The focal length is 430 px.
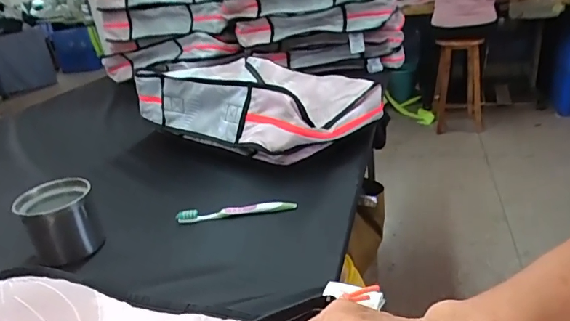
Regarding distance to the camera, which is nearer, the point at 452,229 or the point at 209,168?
the point at 209,168

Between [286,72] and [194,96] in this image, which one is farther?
[286,72]

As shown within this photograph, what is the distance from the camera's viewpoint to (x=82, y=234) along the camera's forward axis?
621mm

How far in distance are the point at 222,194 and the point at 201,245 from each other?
117 millimetres

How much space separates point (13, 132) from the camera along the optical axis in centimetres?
123.8

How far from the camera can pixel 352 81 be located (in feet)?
3.169

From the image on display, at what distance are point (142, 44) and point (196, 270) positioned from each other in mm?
1211

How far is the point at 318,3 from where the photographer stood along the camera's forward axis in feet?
4.624

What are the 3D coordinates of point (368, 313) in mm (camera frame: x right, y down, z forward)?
(44, 81, 228)

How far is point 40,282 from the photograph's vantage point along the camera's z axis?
1.433ft

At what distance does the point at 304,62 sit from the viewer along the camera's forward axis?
1.466m

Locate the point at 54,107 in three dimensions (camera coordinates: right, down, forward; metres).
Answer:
(-0.781, -0.181, 1.454)

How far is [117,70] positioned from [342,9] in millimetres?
864

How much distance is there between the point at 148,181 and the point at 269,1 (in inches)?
31.43

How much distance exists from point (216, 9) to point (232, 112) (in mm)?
775

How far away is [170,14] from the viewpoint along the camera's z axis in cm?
151.5

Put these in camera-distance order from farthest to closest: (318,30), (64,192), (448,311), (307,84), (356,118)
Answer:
(318,30), (307,84), (356,118), (64,192), (448,311)

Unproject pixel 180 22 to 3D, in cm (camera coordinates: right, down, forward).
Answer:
(-36.5, -48.1, 150.0)

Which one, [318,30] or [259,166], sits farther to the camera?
[318,30]

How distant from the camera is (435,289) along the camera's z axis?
5.114ft

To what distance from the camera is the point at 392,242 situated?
1752 millimetres

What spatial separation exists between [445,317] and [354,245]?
0.925 metres

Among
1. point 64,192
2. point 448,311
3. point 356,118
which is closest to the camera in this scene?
point 448,311
